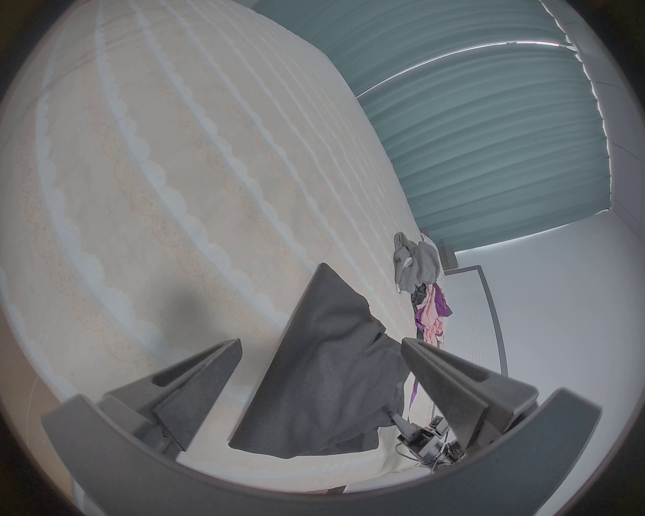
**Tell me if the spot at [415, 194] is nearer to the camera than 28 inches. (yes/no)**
no

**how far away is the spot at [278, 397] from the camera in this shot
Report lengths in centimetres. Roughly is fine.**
From where the picture was taken, the spot at [278, 397] is about 13 centimetres away.

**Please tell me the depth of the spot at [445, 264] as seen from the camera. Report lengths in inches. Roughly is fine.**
From where the picture was taken, the spot at [445, 264] is about 56 inches away.

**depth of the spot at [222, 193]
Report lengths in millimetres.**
From where the picture was taken, the spot at [222, 193] is about 140 millimetres away.

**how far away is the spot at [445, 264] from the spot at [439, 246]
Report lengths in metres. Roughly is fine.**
The real-world distance between the spot at [439, 246] and the spot at [445, 264] is approximately 0.30 metres.

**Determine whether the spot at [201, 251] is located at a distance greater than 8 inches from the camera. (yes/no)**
no

